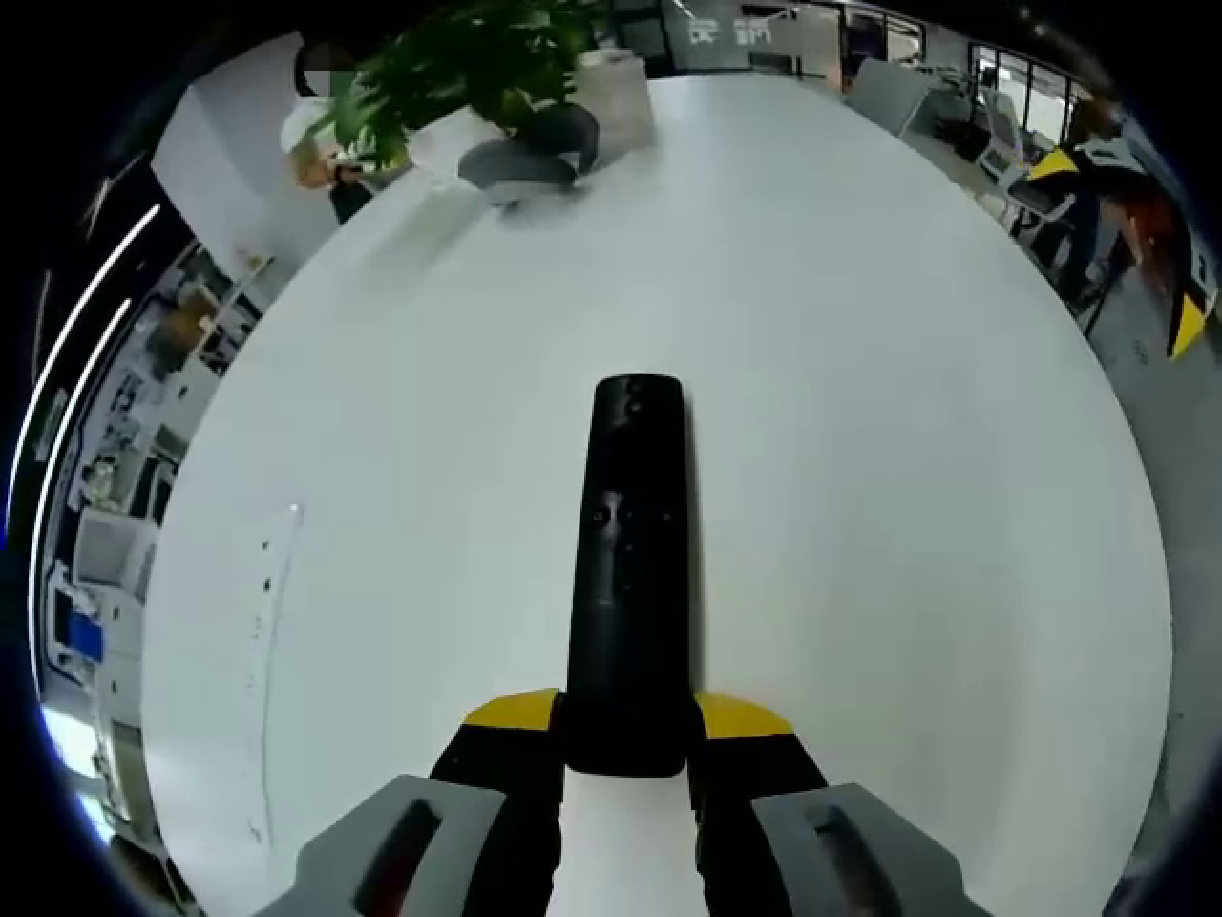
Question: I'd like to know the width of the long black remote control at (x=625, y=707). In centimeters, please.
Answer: 3.5 centimeters

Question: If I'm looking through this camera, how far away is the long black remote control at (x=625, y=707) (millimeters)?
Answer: 101 millimeters

